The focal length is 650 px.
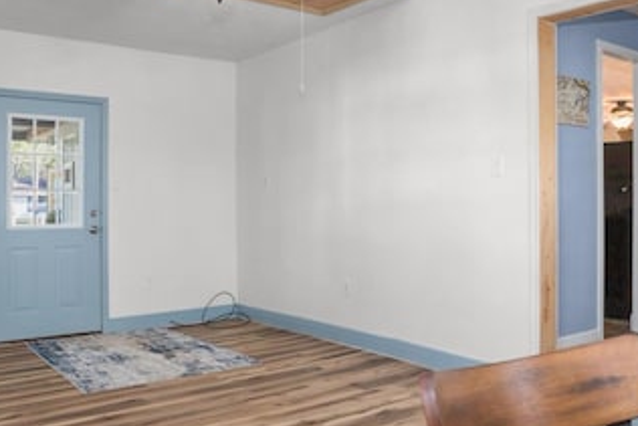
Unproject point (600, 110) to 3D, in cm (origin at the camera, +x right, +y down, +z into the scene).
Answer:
(216, -79, 481)

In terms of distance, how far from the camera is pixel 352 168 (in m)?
5.07

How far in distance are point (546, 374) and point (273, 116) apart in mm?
5248

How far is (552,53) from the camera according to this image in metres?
3.68

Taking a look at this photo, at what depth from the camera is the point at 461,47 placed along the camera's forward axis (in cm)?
409

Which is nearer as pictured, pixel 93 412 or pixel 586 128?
pixel 93 412

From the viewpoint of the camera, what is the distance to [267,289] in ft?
20.1

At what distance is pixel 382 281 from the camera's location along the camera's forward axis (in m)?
4.75

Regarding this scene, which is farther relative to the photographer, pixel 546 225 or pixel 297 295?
pixel 297 295

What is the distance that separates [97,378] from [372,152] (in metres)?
2.43

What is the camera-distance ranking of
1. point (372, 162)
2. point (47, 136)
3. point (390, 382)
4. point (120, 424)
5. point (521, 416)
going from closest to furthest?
point (521, 416), point (120, 424), point (390, 382), point (372, 162), point (47, 136)

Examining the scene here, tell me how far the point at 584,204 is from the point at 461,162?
1.19 metres

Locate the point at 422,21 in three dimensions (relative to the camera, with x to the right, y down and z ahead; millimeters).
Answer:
(715, -1296, 4376)

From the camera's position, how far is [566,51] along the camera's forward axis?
448cm

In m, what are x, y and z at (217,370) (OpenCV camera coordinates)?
(-0.67, 1.06, 4.45)

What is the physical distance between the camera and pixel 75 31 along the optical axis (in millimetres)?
5496

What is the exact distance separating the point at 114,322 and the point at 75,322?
0.31m

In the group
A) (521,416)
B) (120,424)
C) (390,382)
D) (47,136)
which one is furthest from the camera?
(47,136)

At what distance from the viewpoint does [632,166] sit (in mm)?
5334

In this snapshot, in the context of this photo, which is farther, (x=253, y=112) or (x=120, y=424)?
(x=253, y=112)

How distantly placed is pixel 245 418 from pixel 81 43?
3842 mm

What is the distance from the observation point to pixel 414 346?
4.44 meters

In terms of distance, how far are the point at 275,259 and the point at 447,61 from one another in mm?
2606
